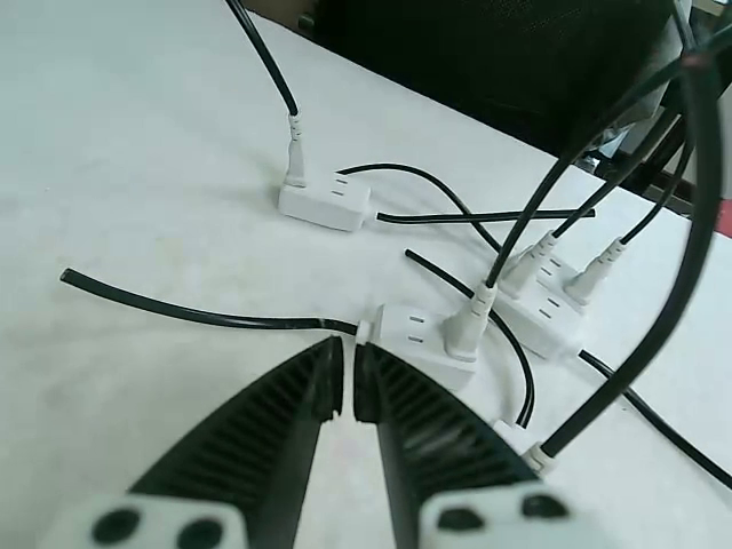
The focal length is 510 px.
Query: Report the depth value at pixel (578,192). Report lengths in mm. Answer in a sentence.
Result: I'd estimate 390 mm.
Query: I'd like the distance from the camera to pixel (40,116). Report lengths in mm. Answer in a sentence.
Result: It's roughly 282 mm from the lens.
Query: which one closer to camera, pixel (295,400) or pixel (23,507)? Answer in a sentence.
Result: Pixel (295,400) is nearer the lens.
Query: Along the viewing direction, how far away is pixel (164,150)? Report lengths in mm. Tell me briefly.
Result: Roughly 292 mm from the viewpoint.
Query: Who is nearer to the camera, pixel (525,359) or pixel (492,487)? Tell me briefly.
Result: Pixel (492,487), it seems.
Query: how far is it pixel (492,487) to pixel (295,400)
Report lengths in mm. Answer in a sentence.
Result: I'd say 43 mm.
